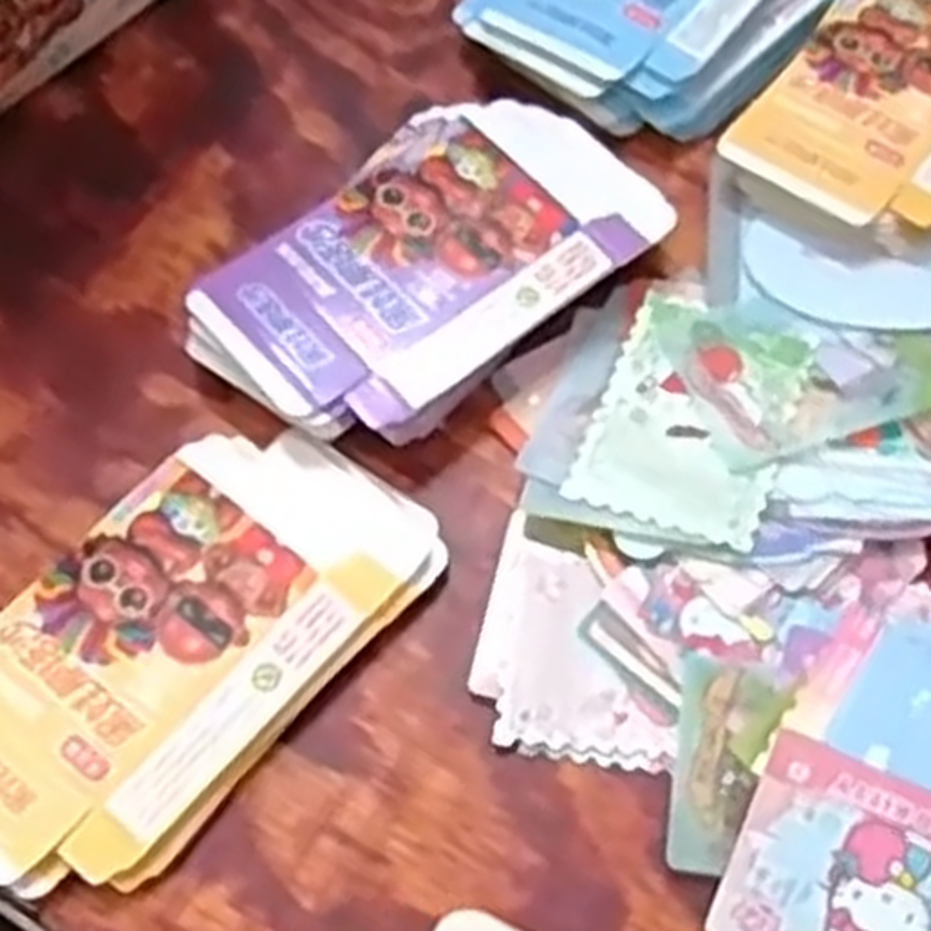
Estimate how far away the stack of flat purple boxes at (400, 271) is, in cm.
47.4
